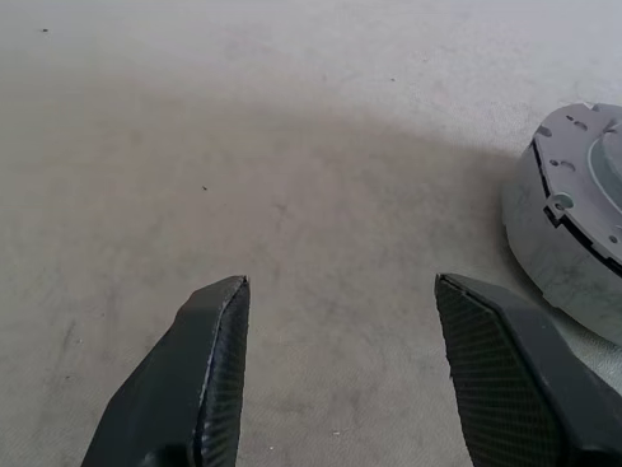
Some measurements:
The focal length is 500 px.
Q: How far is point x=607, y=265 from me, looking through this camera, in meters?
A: The camera is 0.144m from point x=607, y=265.
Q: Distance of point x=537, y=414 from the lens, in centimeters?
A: Looks like 6.3cm.
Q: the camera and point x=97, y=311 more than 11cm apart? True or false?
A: True
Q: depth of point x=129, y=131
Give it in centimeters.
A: 19.3cm.
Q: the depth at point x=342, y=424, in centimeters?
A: The camera is 13.6cm from point x=342, y=424.
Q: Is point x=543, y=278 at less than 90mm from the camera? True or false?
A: False
